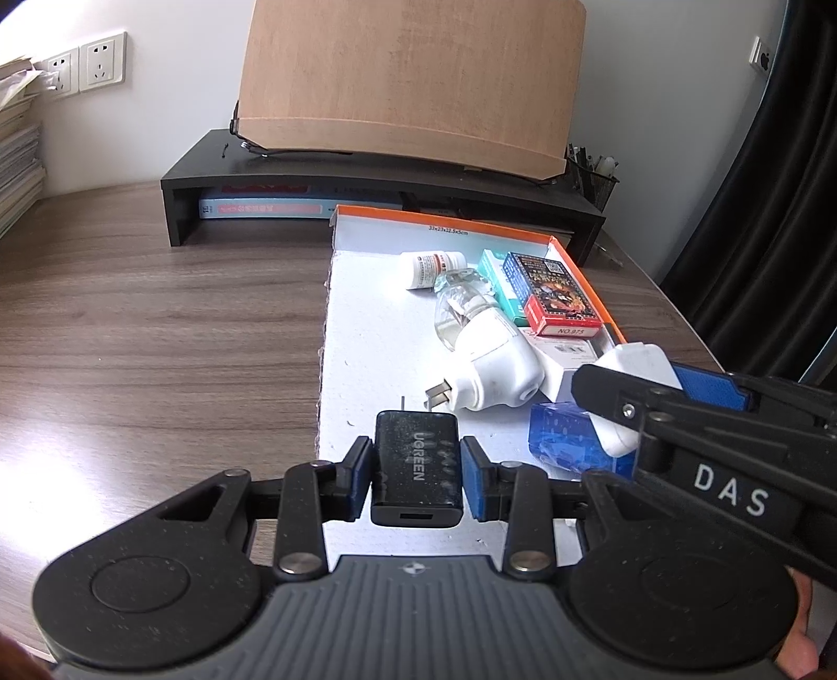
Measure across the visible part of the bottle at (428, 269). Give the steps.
True span ~ 5.8 cm
Edges: (399, 271), (465, 268)
Span in pixels = sqrt((465 - 399)**2 + (271 - 268)**2) = 66 px
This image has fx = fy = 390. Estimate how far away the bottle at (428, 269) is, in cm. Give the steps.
Depth = focal length * true span / span in pixels = 390 * 5.8 / 66 = 34.3 cm
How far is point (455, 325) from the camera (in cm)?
28.6
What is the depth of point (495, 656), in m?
0.040
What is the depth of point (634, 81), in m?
0.458
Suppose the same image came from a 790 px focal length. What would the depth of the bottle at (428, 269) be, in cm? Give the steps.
Depth = focal length * true span / span in pixels = 790 * 5.8 / 66 = 69.4 cm
